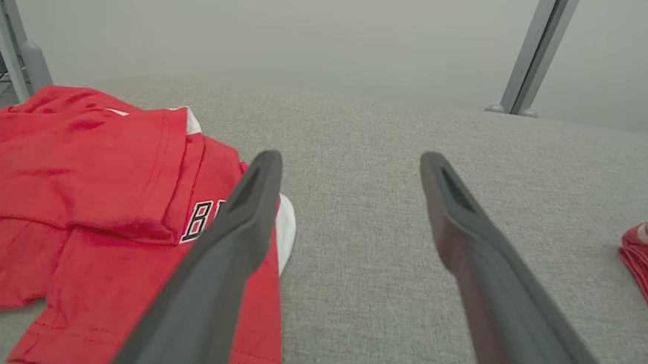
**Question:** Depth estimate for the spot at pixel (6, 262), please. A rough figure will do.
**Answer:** approx. 20 centimeters

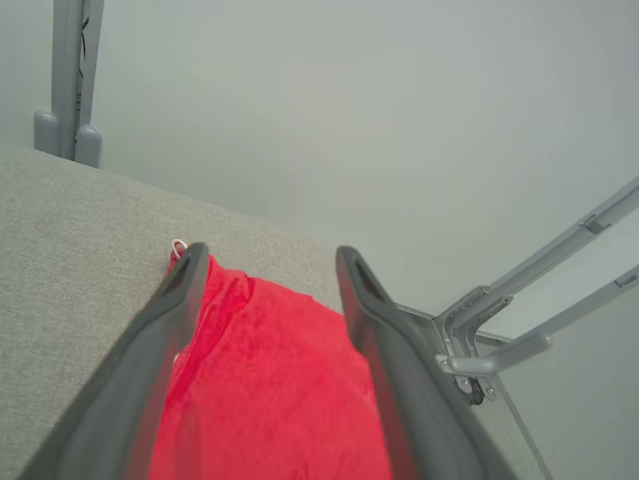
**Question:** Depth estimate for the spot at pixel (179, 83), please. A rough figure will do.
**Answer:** approx. 48 centimeters

